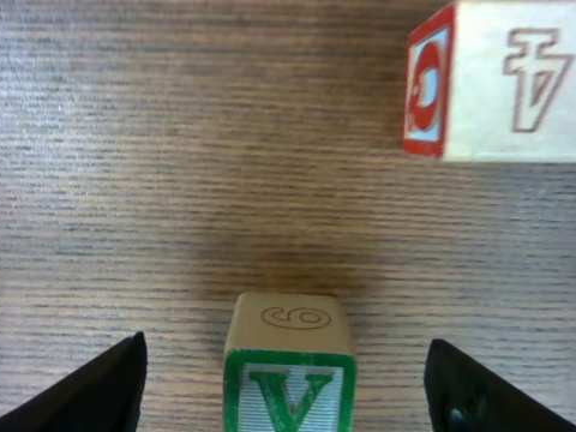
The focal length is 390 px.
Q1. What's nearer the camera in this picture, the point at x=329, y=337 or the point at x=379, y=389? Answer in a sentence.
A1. Pretty sure it's the point at x=329, y=337.

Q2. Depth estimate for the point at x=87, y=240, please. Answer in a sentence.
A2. The depth is 4.3 in.

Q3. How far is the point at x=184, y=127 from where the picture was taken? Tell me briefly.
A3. Roughly 4.1 in.

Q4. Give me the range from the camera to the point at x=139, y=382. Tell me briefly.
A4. Depth: 3.6 in.

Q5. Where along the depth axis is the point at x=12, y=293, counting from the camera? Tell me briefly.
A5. Looks like 4.5 in.

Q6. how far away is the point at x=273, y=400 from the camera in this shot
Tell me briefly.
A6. Maybe 3.4 in.

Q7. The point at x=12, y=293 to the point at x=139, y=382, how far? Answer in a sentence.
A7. That's roughly 2.1 in.

